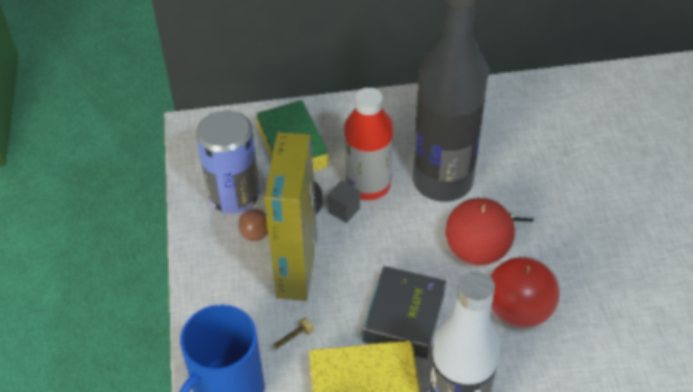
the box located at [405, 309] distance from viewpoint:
1.053 metres.
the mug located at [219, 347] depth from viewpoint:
1.025 metres.
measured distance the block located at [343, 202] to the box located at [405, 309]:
0.160 metres.
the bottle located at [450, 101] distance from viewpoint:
1.051 metres.
